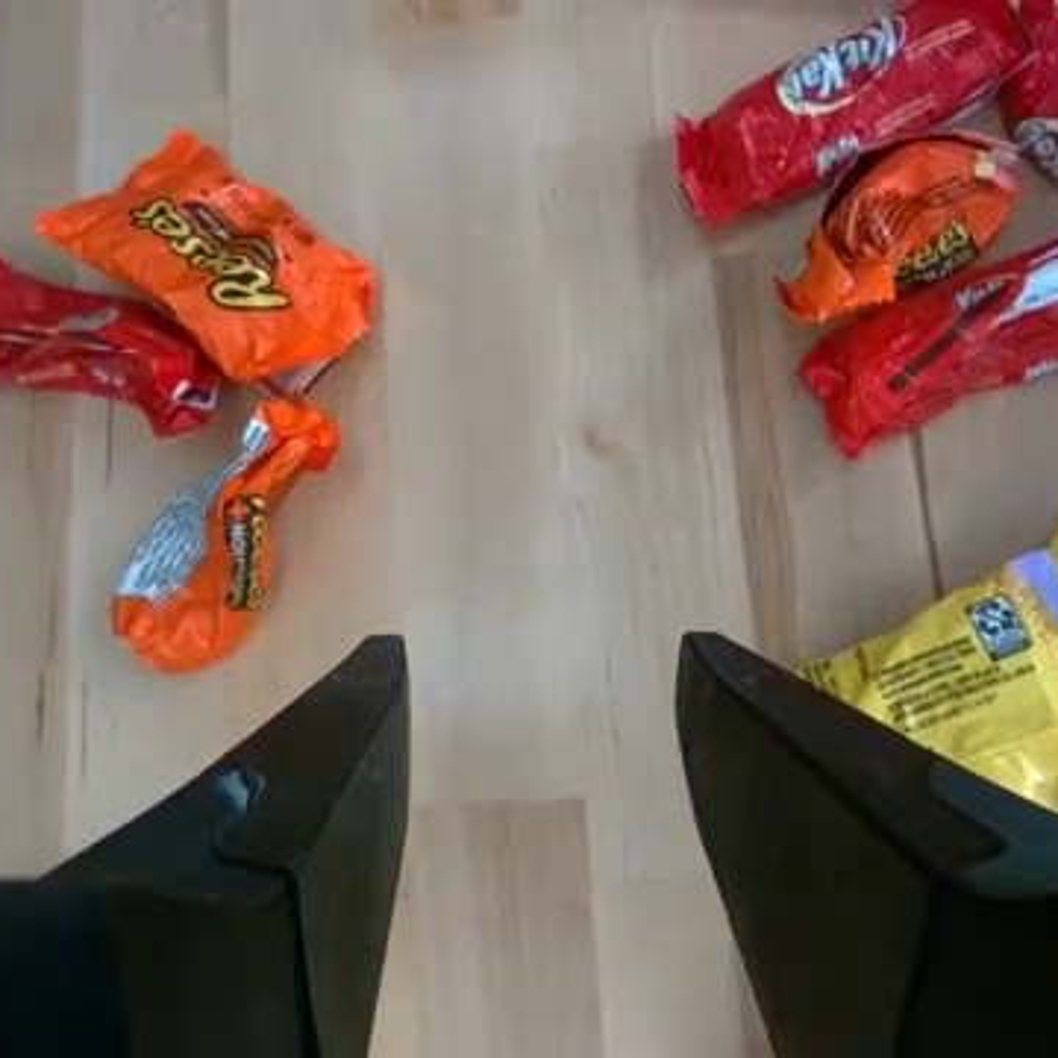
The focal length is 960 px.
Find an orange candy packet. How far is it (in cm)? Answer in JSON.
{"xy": [192, 233], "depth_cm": 24.6}
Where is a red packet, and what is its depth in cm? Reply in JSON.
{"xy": [33, 336], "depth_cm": 25.1}
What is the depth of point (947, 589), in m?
0.228
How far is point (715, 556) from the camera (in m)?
0.236
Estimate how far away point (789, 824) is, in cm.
8.0
